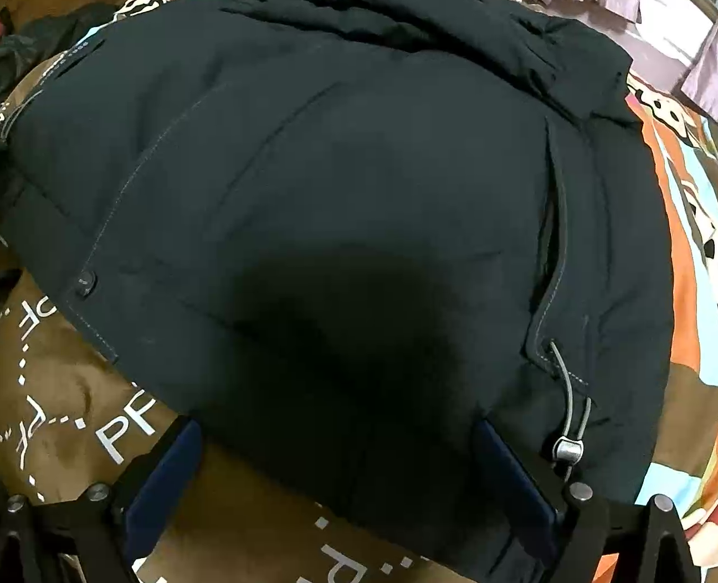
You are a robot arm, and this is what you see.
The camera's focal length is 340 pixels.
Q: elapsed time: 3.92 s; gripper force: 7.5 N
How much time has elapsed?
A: The elapsed time is 3.92 s.
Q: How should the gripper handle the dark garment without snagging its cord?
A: Pinch the cloth away from the cord
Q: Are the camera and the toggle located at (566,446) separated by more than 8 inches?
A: no
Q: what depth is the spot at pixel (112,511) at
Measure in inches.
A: 2.0
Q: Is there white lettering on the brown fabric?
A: Yes, there is.
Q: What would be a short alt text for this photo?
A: Dark garment lying on patterned fabric
